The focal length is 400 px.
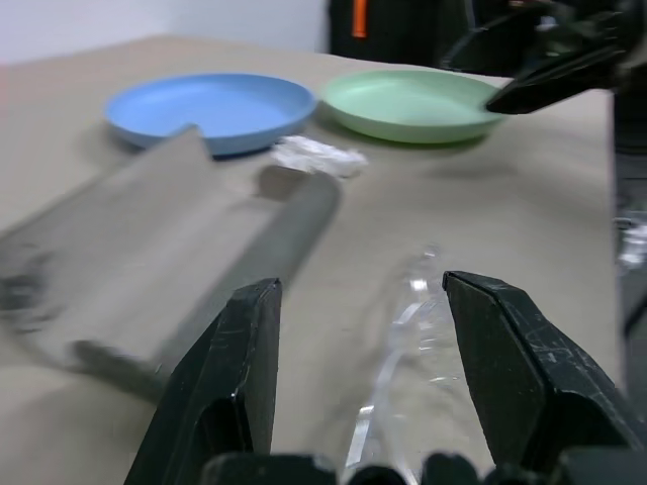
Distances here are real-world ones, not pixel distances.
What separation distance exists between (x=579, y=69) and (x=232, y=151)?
0.240m

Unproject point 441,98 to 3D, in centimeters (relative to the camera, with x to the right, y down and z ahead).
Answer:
(13.0, -16.4, 44.6)

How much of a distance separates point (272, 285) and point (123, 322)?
128mm

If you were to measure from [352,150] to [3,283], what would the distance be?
0.822 feet

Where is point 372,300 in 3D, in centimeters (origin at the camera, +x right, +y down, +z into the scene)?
(2.4, 2.8, 20.0)

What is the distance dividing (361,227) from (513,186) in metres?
0.129

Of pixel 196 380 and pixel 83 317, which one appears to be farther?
pixel 83 317

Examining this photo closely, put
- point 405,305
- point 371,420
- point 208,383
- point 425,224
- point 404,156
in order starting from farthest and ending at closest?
1. point 404,156
2. point 425,224
3. point 405,305
4. point 371,420
5. point 208,383

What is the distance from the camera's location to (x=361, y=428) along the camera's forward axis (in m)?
0.147

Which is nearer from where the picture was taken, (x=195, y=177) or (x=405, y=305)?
(x=405, y=305)

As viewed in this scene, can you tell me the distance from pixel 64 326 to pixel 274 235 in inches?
4.16

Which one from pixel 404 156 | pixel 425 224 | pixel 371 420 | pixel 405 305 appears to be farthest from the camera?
pixel 404 156

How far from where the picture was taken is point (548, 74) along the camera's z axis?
244 mm

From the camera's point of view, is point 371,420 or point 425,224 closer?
point 371,420

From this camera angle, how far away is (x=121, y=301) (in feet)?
0.654

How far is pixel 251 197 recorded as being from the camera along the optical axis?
27.9 centimetres

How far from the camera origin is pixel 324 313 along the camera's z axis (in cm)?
19.2

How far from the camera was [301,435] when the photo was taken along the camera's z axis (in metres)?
0.144

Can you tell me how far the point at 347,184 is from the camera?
0.965ft

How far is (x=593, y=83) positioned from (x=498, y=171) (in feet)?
0.287

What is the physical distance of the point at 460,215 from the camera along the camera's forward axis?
0.858 ft

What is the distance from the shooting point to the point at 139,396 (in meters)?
0.155

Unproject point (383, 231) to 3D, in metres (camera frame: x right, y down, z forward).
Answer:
(0.036, -0.008, 0.247)
